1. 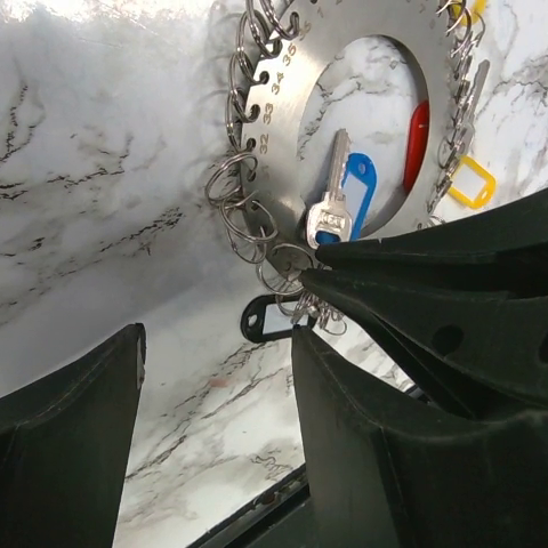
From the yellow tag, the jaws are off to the left as seen in the photo.
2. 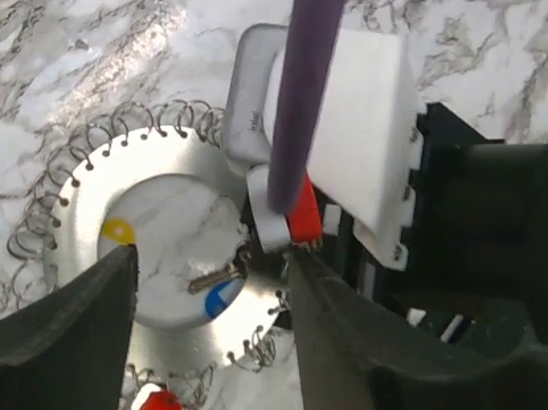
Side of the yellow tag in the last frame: left.
